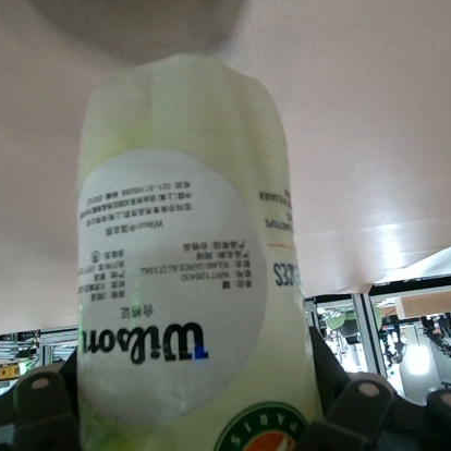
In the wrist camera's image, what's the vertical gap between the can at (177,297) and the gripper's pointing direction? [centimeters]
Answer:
Up: 4 centimeters.
